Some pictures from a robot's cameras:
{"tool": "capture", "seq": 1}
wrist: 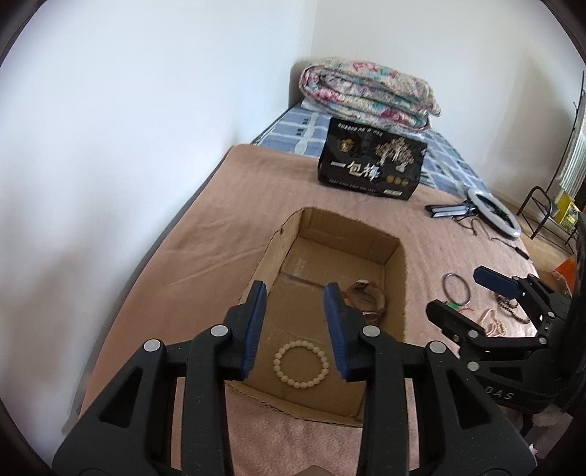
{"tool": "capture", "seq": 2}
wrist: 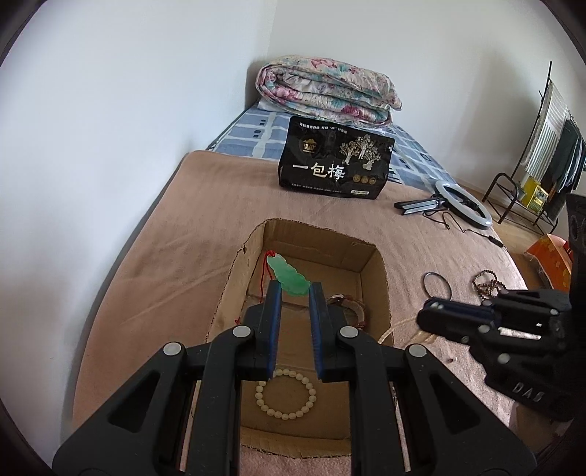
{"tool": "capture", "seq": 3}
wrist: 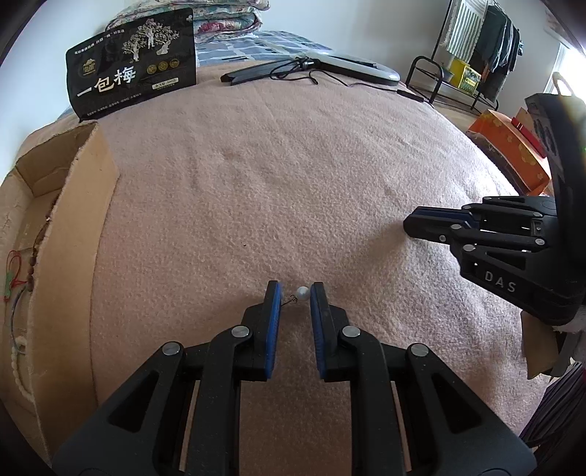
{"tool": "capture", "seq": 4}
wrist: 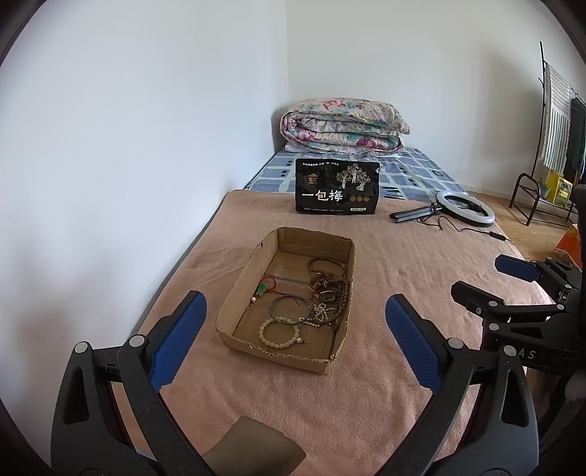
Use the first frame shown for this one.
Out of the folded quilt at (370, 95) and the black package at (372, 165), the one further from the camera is the folded quilt.
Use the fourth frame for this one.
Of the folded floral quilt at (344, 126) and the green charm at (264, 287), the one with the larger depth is the folded floral quilt.
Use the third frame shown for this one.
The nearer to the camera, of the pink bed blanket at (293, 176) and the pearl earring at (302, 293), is the pearl earring.
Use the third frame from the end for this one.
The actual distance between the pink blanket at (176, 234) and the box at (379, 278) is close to 30.0 cm.
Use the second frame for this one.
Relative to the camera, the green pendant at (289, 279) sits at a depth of 12.7 cm.
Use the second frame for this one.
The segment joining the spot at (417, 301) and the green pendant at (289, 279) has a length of 27.7 cm.
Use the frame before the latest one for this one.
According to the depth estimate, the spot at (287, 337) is 11.2 cm from the camera.
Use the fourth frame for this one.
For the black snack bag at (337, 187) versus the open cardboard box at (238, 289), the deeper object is the black snack bag.
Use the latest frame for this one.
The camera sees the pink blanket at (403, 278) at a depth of 40.9 cm.
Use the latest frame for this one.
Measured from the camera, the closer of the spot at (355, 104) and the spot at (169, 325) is the spot at (169, 325).
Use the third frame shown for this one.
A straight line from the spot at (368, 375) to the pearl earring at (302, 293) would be 7.1 cm long.
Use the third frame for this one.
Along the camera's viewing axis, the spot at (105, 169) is 13.4 cm out.
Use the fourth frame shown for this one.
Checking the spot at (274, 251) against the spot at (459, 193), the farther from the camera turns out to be the spot at (459, 193).
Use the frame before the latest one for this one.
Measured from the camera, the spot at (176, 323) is 10.7 cm away.
